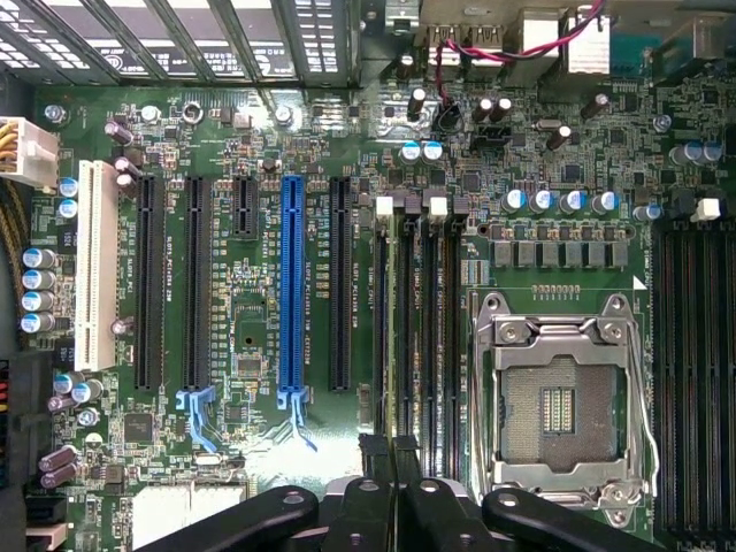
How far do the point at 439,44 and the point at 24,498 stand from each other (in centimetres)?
25.8

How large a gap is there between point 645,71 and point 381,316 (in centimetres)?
16.6

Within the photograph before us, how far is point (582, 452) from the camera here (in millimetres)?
198

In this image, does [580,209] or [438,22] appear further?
[580,209]

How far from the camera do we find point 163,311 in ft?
0.650

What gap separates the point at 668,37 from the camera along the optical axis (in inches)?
7.56

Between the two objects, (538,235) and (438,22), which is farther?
(538,235)

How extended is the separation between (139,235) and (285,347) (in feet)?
0.264

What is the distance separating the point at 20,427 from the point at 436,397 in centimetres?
16.8

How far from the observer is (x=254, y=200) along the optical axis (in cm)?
19.8

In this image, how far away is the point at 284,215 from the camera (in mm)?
194

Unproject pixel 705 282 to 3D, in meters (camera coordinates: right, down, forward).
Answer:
(0.153, 0.000, 0.202)

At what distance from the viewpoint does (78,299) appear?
0.184m

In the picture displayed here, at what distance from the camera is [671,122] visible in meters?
0.207

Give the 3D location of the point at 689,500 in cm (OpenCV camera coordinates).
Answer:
(14.3, 9.8, 19.9)

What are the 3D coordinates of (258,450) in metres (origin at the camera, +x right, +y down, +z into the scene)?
(-0.048, 0.074, 0.197)

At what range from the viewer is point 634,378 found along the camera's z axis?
199 millimetres

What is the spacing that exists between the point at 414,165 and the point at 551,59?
6.8 cm

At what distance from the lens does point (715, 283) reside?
202 millimetres

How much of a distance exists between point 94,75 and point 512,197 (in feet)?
0.616
